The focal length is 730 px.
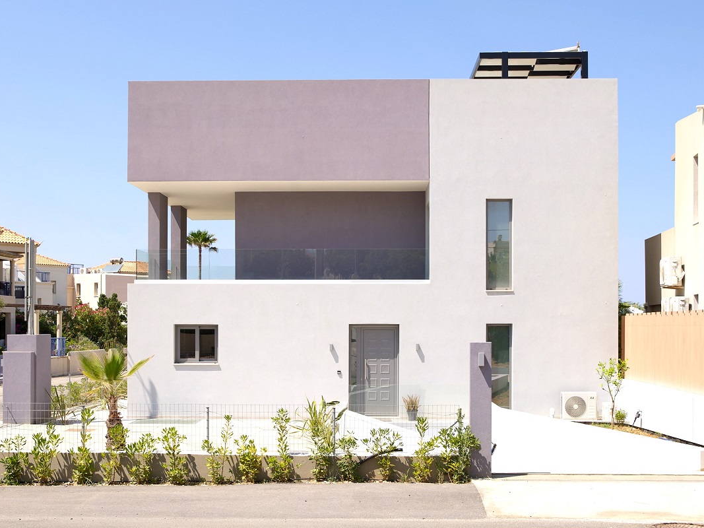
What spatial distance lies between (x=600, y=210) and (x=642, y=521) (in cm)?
974

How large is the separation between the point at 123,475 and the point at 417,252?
28.9 feet

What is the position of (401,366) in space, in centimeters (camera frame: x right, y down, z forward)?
(116, 240, 1707)

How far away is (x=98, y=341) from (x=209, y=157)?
2786 cm

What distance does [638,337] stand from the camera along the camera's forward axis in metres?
16.6

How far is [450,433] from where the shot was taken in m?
11.0

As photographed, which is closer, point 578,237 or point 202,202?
point 578,237

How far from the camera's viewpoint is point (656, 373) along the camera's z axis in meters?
15.5

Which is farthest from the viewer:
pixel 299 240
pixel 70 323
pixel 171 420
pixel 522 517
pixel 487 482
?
pixel 70 323

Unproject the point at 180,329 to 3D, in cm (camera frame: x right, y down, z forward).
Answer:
(-408, 156, 1737)

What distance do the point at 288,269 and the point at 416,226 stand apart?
3.75 meters

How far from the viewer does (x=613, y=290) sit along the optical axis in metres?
17.2

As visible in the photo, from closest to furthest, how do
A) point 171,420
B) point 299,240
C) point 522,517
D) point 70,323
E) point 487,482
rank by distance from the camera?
point 522,517 → point 487,482 → point 171,420 → point 299,240 → point 70,323

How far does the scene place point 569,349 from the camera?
56.1ft

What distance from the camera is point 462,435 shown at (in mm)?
10956

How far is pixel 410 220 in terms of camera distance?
748 inches

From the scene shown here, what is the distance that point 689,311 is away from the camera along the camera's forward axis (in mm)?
15204

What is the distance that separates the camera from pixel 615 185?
56.5 ft

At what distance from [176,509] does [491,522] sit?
13.2 ft

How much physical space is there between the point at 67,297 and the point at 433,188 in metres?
56.6

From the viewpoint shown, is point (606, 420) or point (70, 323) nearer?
point (606, 420)

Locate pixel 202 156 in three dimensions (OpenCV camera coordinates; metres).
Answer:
(-3.56, -2.56, 17.40)

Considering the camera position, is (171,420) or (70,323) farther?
(70,323)
